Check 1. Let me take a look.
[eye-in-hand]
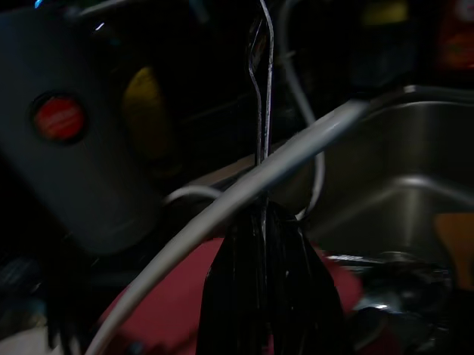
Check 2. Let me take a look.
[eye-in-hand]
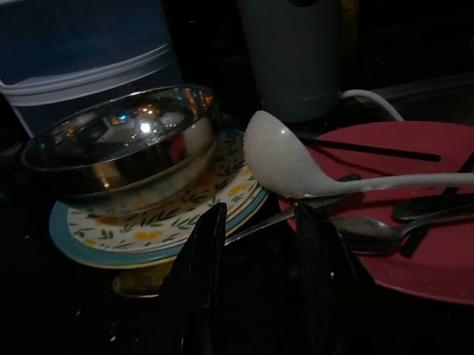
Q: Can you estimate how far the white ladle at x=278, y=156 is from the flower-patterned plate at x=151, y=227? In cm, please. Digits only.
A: 12.0
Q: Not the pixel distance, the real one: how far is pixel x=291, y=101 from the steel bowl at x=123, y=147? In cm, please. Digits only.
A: 21.0
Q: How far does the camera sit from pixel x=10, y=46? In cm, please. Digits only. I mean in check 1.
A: 22.8
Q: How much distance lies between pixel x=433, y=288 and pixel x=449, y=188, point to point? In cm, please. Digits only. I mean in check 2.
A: 9.6
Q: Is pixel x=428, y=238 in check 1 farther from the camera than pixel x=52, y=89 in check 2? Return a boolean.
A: True
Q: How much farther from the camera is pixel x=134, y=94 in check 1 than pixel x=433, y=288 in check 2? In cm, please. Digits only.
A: 26.3
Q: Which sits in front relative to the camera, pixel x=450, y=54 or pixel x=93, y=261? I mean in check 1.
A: pixel x=93, y=261
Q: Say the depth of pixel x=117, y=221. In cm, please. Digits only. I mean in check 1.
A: 31.9
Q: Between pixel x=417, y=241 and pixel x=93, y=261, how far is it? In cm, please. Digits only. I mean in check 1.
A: 54.4
